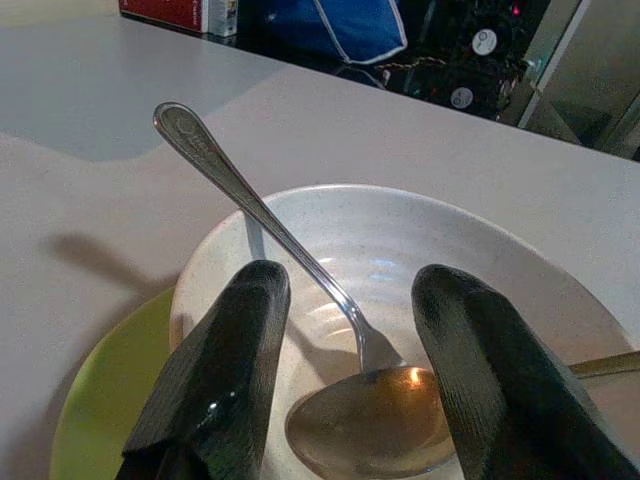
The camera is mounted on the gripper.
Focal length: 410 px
Operator: Determine whether the silver spoon at (262,215) is positioned at a distance of less than 37 cm from the camera.
[A] No
[B] Yes
Robot: [B] Yes
Operator: What's the range from the camera to the surface at (315,89)?
[A] 54.6 cm
[B] 27.7 cm
[C] 7.1 cm
[D] 14.0 cm
Robot: [A] 54.6 cm
Operator: Of the two, the surface at (569,337) and the surface at (339,22), which is closest to the camera?
[A] the surface at (339,22)
[B] the surface at (569,337)
Robot: [B] the surface at (569,337)
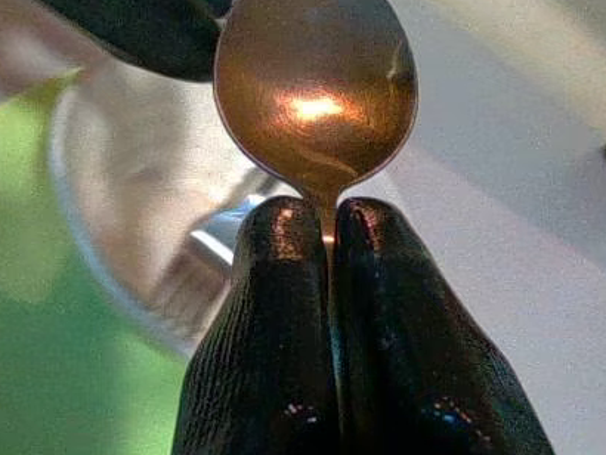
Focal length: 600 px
Operator: Determine whether the surface at (376,34) is positioned at a distance of less than 6 cm from the camera.
[A] Yes
[B] No
Robot: [B] No
Operator: What's the range from the camera to the spoon at (317,70)?
[A] 25.7 cm
[B] 11.9 cm
[C] 55.2 cm
Robot: [B] 11.9 cm
Operator: Of the two, the surface at (377,365) and the surface at (382,222), which is closest to the camera?
[A] the surface at (382,222)
[B] the surface at (377,365)
Robot: [B] the surface at (377,365)
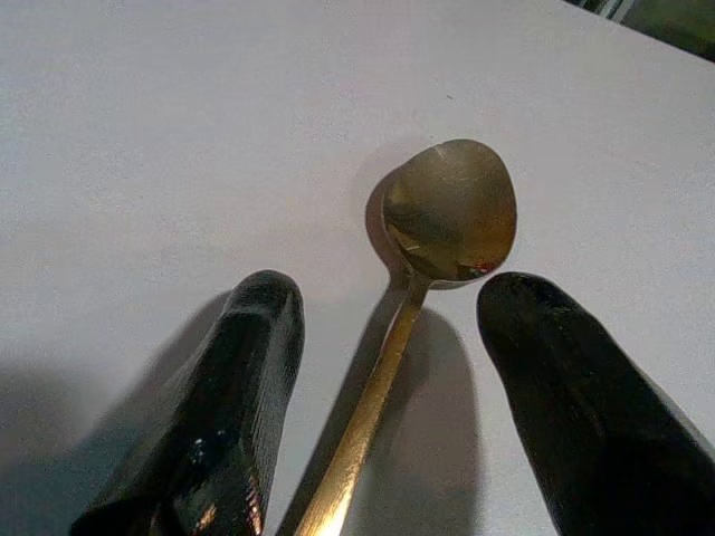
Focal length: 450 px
Operator: Determine whether the surface at (183,198) is positioned at a distance of less than 5 cm from the camera.
[A] No
[B] Yes
Robot: [A] No
Operator: What's the range from the camera to the gold metal spoon at (430,279)?
[A] 20.5 cm
[B] 12.5 cm
Robot: [B] 12.5 cm
Operator: Of the two, the surface at (285,495) and the surface at (366,255), which is closest to the camera?
[A] the surface at (366,255)
[B] the surface at (285,495)
Robot: [B] the surface at (285,495)
